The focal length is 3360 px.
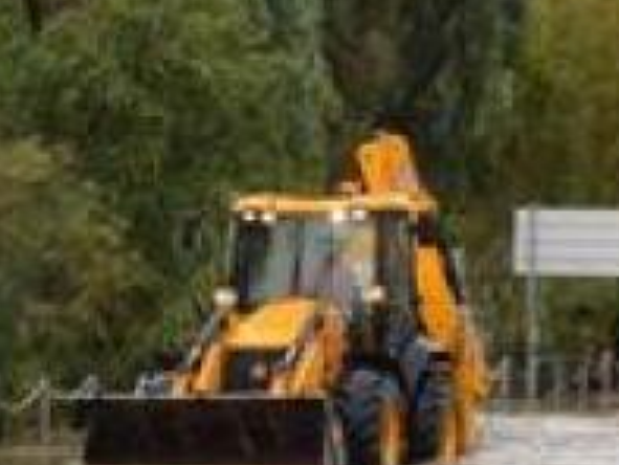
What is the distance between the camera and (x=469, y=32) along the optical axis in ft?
198

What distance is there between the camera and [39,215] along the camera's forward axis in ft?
144

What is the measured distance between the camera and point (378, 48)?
193 ft

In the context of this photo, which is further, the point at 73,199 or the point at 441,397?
the point at 73,199

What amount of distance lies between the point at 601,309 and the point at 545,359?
610 centimetres

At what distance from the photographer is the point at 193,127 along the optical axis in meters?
50.1

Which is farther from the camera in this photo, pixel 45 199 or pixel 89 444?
pixel 45 199

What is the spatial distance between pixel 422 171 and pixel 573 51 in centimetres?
1223

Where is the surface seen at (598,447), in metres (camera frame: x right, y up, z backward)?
(3.68, -2.74, -42.68)

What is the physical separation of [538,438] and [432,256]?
637 cm

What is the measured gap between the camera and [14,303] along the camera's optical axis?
4342cm

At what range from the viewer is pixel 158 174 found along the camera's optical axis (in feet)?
167

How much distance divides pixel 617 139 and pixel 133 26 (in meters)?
26.5

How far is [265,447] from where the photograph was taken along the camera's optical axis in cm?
3487

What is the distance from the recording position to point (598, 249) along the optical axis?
65324mm

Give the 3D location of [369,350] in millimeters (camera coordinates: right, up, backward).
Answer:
(664, -1310, -37317)

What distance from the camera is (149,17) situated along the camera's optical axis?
49.5 m

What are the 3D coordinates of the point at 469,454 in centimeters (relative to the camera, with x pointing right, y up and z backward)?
(196, -270, -4092)

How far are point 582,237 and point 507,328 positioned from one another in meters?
4.14

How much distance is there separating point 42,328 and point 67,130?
4.27 metres
